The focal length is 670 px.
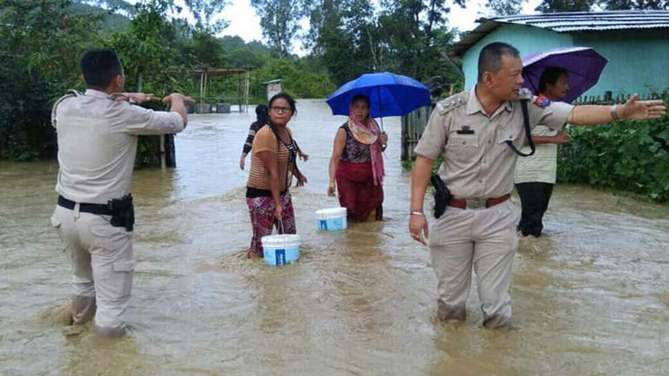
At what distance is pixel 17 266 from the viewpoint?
20.8 ft

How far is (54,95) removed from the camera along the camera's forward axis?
1467 centimetres

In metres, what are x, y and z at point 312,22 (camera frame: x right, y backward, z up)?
(-2.08, -64.50, 15.88)

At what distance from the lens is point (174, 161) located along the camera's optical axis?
14.1 meters

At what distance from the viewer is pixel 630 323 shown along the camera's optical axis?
180 inches

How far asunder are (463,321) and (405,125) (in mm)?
9945

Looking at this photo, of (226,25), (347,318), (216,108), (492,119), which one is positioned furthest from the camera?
(226,25)

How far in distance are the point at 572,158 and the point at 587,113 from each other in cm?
729

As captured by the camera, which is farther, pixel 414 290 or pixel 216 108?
pixel 216 108

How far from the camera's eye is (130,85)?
1334 cm

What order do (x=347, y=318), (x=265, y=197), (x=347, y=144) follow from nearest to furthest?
(x=347, y=318) < (x=265, y=197) < (x=347, y=144)

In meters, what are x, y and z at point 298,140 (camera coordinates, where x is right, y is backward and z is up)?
(-1.07, -19.86, 1.41)

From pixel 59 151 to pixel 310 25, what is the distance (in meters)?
62.9

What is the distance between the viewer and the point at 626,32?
13.5 metres

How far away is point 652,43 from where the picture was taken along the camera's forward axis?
540 inches

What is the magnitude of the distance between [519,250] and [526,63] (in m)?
1.88

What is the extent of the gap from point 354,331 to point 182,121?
5.81 feet

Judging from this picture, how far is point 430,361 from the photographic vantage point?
398 cm

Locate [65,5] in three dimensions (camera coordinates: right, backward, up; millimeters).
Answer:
(-5996, -14969, 4053)

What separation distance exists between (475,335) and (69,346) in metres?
2.56

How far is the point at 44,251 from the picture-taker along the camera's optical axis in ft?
22.7

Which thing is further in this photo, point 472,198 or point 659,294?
point 659,294
